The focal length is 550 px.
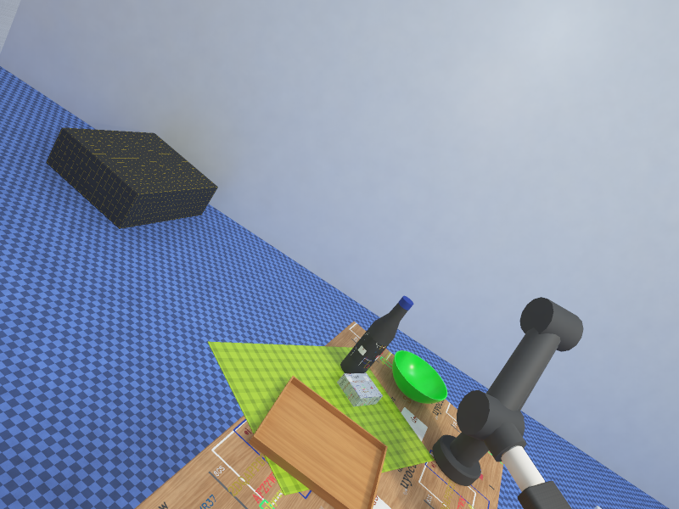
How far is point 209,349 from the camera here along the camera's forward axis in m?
2.335

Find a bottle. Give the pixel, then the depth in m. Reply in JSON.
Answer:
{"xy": [375, 339], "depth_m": 1.248}

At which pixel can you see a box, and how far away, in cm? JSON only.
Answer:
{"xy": [359, 389], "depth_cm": 121.3}

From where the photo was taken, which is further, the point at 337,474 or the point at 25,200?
the point at 25,200

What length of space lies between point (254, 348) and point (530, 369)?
56.7 centimetres

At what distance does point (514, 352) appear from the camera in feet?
3.711

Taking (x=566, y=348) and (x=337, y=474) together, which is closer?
(x=337, y=474)

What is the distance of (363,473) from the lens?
1037 millimetres

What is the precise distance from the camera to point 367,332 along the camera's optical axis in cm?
126.4

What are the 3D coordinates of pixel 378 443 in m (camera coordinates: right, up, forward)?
(0.081, -0.387, 1.123)

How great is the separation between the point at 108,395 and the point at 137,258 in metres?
0.875

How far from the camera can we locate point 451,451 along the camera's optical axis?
1217mm

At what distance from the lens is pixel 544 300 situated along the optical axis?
3.802ft

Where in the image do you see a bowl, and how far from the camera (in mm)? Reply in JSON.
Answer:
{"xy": [418, 378], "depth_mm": 1457}

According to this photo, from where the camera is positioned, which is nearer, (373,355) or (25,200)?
(373,355)

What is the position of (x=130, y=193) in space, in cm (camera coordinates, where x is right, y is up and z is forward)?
(-99.6, 28.9, 260.9)

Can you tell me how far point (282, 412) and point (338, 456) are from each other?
0.439ft

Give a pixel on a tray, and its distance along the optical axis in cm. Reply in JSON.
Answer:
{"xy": [322, 448], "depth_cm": 102.6}

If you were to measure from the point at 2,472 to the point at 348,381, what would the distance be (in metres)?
0.975

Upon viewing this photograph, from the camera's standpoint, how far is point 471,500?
118.1cm

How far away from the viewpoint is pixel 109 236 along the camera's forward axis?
101.48 inches
